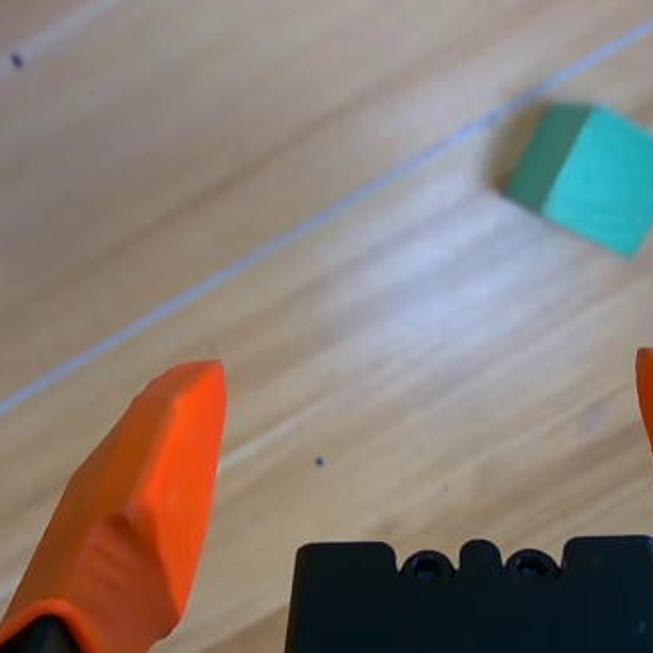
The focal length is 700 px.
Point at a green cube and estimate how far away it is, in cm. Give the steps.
Location: (597, 176)
Edge pixels: (570, 227), (625, 118)
Size in the image = √((625 - 570)² + (227 - 118)²) = 122 px
Actual size ≈ 3.9 cm
Distance = focal length × actual size / size in the image = 700 × 3.9 / 122 = 22.4 cm
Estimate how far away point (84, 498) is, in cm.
9.4
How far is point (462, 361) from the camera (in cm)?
29.3
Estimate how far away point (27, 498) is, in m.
0.28
